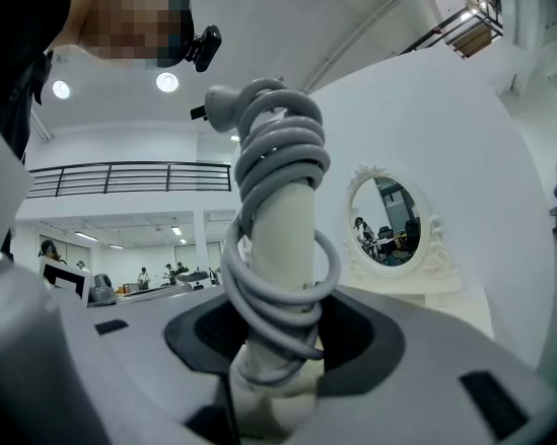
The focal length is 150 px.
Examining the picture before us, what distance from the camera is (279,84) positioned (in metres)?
0.087

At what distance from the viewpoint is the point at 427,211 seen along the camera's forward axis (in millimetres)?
579

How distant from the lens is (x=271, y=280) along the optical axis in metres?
0.082

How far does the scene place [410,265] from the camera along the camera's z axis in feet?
2.199

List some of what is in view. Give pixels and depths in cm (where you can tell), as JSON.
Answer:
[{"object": "white dressing table", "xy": [453, 292]}, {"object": "white hair dryer", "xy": [283, 248], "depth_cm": 8.3}, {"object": "grey cord", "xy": [278, 160]}]

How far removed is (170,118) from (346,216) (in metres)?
4.965

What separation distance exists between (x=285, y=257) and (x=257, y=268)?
0.059 ft

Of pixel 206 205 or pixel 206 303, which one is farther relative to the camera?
pixel 206 205

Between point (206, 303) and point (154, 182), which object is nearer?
point (206, 303)

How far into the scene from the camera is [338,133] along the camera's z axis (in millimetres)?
1012

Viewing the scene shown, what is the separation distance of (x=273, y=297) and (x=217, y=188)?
160.44 inches

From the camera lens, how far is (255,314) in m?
0.075

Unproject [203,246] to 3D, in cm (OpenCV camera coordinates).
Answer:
(-161.5, 54.2, 313.6)

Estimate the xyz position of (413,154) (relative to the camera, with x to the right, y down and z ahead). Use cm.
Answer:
(73.2, -35.4, 60.8)

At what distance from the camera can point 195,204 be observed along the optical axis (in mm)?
3146

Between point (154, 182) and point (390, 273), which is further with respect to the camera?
point (154, 182)

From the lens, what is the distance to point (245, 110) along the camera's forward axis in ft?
0.289

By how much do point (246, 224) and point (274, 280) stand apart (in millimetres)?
38
